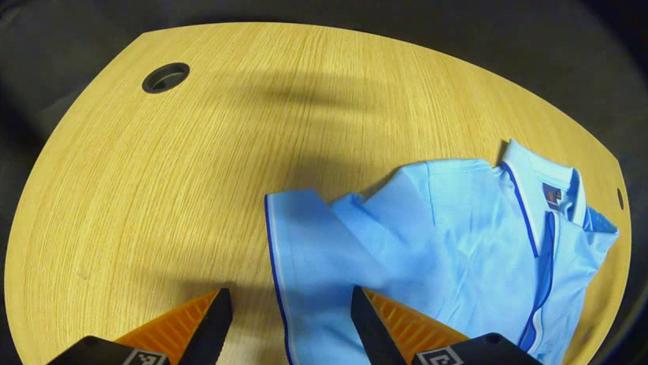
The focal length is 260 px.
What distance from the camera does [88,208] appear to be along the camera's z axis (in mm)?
146

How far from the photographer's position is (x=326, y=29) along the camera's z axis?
0.268 meters

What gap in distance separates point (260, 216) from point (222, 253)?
3.8cm

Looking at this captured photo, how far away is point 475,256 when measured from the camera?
0.525 feet

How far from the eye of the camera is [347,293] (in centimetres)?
14.2

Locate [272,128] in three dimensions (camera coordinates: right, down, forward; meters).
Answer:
(-0.040, -0.049, 0.191)

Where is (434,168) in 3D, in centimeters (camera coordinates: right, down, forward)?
(8.5, -1.3, 18.1)

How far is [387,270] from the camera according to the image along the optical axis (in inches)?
5.94

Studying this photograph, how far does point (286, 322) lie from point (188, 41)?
36.3cm

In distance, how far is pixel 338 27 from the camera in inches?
10.85

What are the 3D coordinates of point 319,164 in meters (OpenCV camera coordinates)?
(-0.003, -0.015, 0.181)

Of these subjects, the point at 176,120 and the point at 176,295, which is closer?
the point at 176,295

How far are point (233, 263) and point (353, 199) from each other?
9.2 cm

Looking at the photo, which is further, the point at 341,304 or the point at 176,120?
the point at 176,120

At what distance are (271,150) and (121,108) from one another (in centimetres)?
18.7

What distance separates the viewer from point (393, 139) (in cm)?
19.4

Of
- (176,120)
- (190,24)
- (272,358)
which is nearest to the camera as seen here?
(272,358)

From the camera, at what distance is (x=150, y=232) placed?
0.145m

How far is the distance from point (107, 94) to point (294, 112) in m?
0.246

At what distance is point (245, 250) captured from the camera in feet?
0.488

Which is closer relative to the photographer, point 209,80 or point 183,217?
point 183,217

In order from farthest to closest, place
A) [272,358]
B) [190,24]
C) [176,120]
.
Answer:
[190,24] > [176,120] > [272,358]
